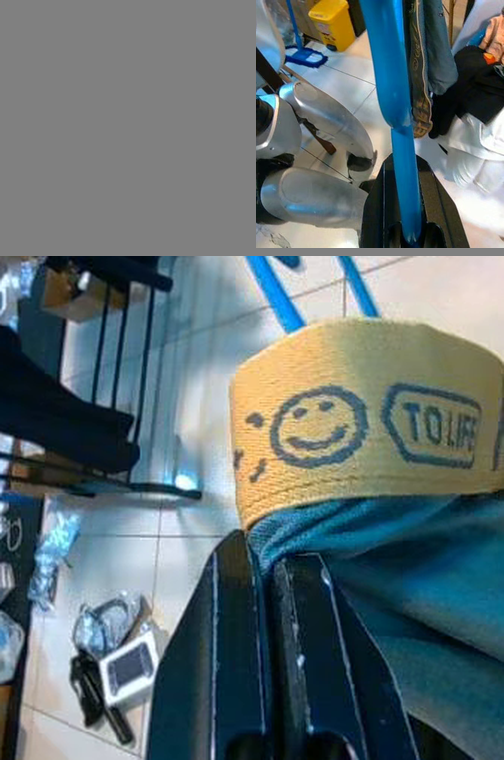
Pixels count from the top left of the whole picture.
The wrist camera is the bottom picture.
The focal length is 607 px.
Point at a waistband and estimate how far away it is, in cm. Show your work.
Position in the image: (376, 426)
Edge pixels: (390, 321), (409, 495)
Size in pixels = sqrt((409 - 390)**2 + (495 - 321)**2) = 175 px
Physical size ~ 3.1 cm
Distance = focal length * physical size / size in pixels = 607 * 3.1 / 175 = 10.8 cm
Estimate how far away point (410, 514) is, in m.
0.104
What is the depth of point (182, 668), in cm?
7.6
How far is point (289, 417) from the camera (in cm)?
10.2
